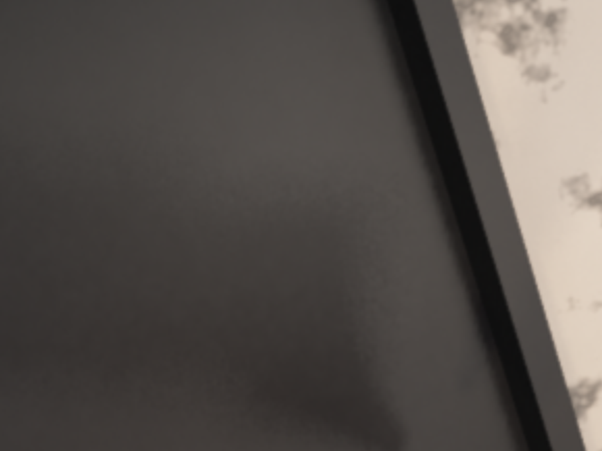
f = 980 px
Input: From the camera, how far is the spot at (185, 92) in cm?
Output: 18.7 cm
Input: How far do you reckon the spot at (457, 254) is from the tray near (59, 321) in cm?
Output: 8.1 cm
Input: How far does the camera sit from the tray near (59, 321) in cm?
Output: 19.6 cm
